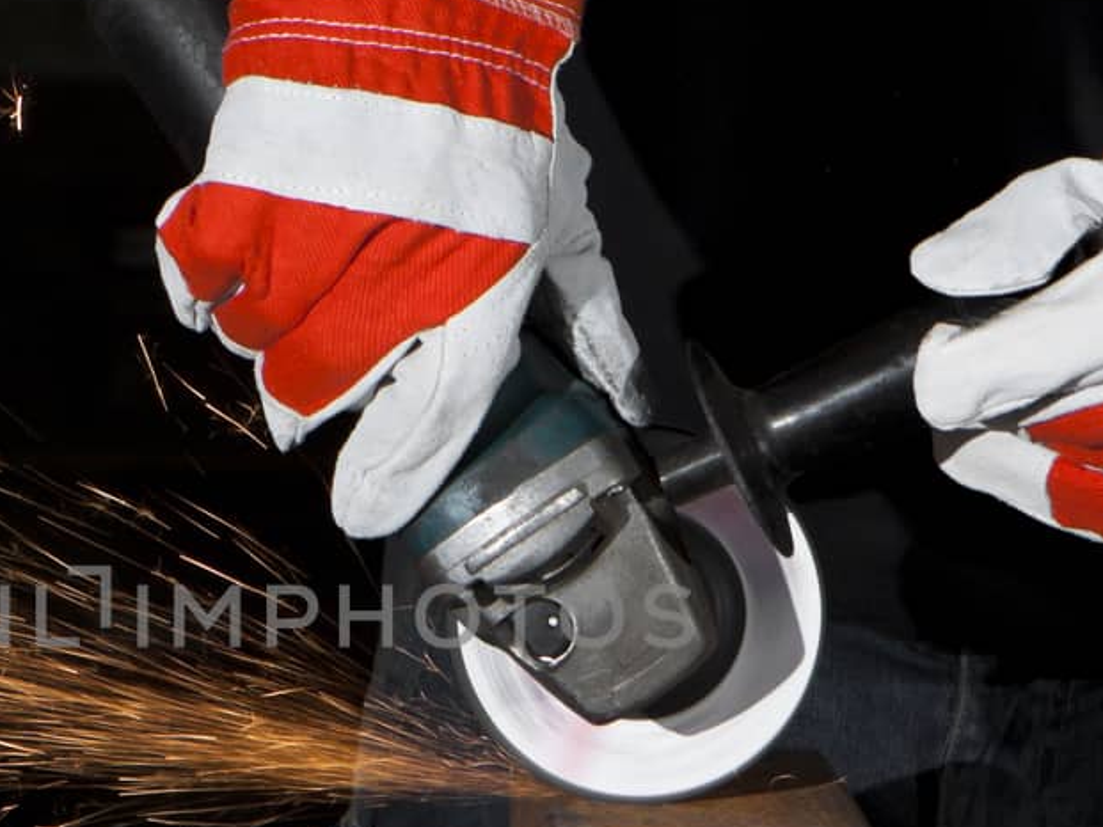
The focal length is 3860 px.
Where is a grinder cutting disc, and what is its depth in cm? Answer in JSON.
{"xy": [709, 716], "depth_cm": 124.2}
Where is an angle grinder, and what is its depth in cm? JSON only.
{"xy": [571, 494], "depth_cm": 115.9}
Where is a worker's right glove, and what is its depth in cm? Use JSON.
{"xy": [393, 87], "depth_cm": 115.8}
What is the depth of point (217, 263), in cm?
117.3
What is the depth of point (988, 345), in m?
1.161
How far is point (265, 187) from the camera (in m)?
1.155
